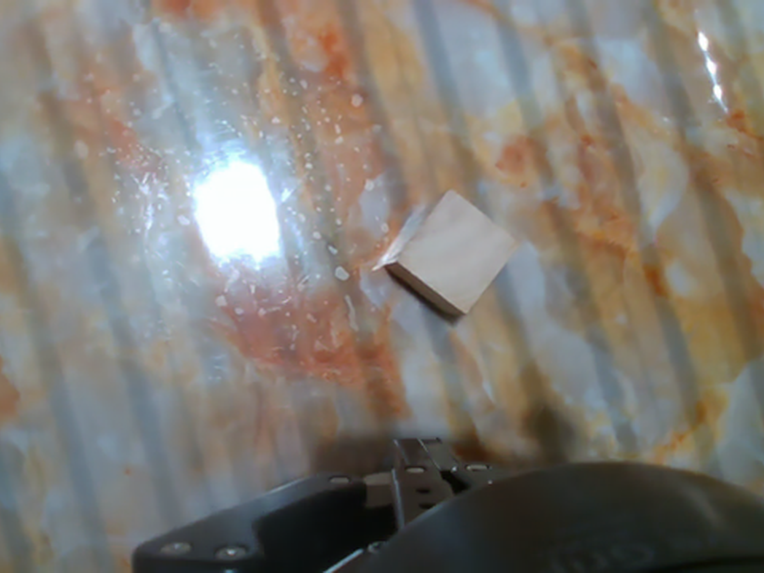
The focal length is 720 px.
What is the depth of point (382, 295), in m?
0.432
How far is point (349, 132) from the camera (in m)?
0.433
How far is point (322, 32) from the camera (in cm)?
43.4
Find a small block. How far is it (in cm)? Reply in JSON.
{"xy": [451, 260], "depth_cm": 38.4}
